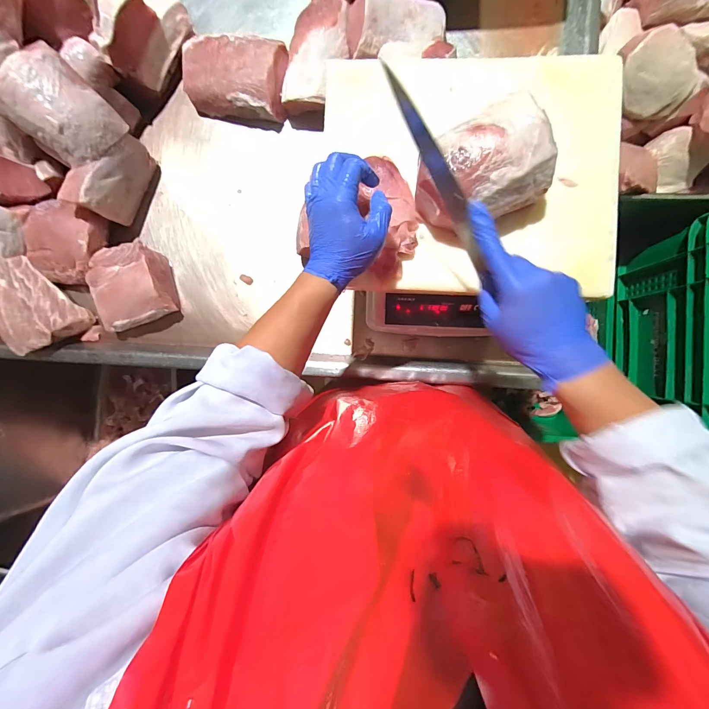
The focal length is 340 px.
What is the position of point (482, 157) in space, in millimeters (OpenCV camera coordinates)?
(135, -208, 359)

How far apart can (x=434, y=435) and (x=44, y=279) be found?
2.528ft

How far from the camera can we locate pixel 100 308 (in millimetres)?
634

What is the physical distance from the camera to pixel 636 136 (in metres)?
0.714

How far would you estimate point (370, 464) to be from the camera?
27.2cm

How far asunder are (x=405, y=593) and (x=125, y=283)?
66.0 centimetres

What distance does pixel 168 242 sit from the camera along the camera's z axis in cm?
65.9

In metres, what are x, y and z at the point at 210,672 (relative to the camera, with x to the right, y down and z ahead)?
(-0.058, 0.129, 0.137)

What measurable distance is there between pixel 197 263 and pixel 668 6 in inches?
39.32

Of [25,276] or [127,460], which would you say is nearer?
[127,460]

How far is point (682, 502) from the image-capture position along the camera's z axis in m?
0.268

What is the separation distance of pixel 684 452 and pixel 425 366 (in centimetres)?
35.8

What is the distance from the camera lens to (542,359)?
32.2 cm

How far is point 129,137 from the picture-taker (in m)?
0.595

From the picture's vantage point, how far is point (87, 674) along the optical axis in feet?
0.477

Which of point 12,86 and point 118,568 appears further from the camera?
point 12,86

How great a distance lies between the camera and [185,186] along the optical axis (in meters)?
0.657

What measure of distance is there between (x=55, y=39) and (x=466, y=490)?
2.855ft

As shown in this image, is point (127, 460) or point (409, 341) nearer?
point (127, 460)

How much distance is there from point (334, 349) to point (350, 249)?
298 millimetres

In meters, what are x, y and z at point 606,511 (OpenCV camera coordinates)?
(0.227, 0.141, 0.306)

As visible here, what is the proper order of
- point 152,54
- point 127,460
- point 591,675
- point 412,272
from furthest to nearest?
point 152,54
point 412,272
point 127,460
point 591,675

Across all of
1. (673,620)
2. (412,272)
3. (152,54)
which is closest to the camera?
(673,620)
